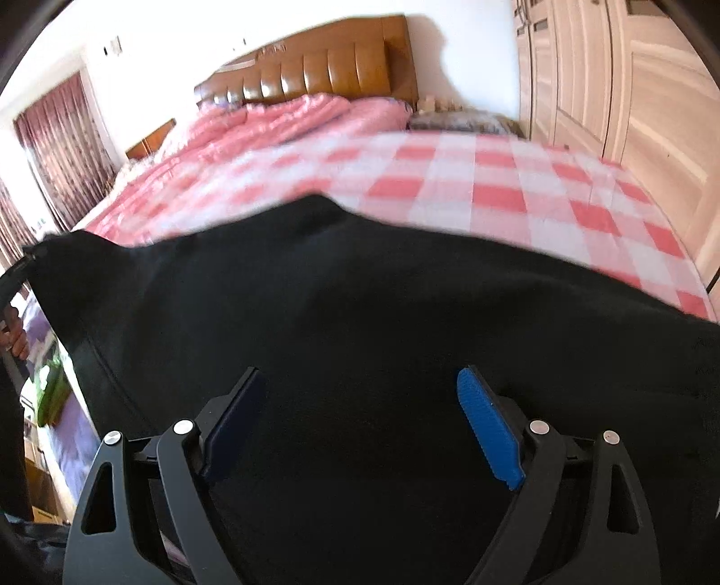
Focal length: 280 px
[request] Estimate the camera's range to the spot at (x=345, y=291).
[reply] around 16.4 centimetres
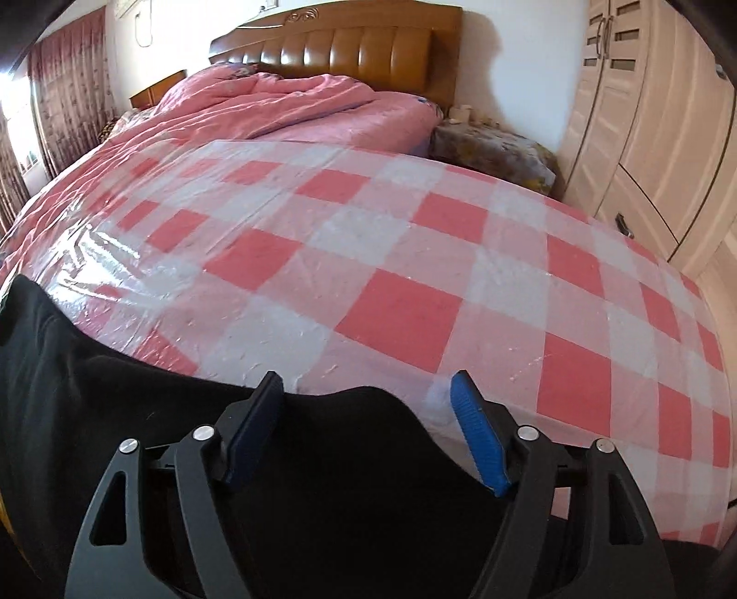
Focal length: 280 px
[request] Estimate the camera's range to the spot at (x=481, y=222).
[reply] around 20.9 centimetres
